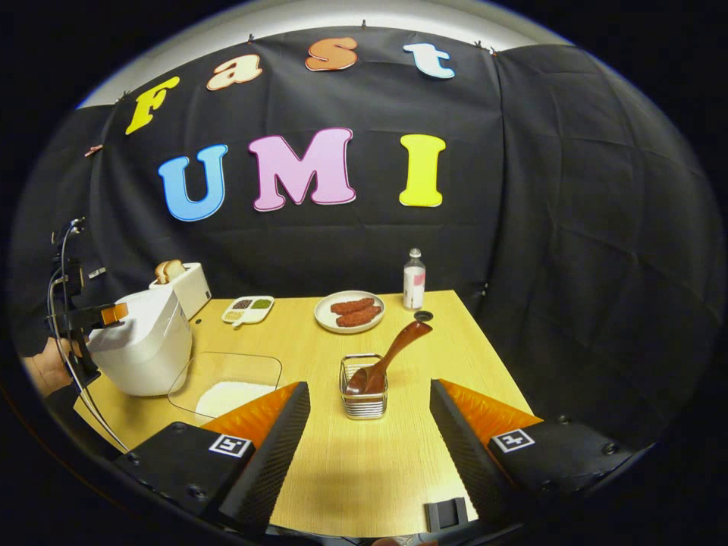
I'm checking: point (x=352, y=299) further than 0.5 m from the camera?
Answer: Yes.
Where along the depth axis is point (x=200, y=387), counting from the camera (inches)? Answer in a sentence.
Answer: Point (x=200, y=387) is at a depth of 15.2 in.
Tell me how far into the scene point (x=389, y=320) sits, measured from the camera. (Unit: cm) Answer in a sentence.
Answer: Looking through the camera, point (x=389, y=320) is about 65.3 cm away.
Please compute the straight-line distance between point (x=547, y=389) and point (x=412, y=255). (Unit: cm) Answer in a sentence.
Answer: Taking depth into account, point (x=547, y=389) and point (x=412, y=255) are 74.5 cm apart.
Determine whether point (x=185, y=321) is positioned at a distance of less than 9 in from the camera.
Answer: No.
